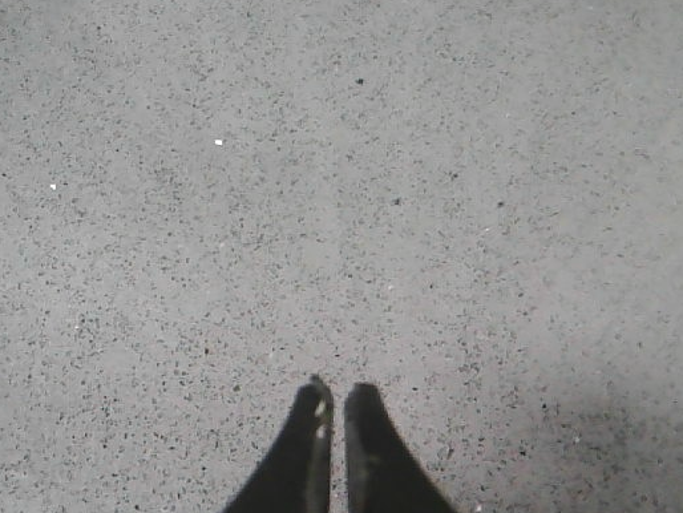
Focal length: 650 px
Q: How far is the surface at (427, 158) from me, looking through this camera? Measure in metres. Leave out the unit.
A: 0.398
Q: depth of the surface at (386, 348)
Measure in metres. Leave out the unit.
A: 0.351
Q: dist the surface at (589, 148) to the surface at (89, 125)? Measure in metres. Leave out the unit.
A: 0.314
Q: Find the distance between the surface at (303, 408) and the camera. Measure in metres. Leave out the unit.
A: 0.104
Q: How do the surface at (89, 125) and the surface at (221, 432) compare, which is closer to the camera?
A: surface at (221, 432)
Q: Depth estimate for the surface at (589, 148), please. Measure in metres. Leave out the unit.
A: 0.395
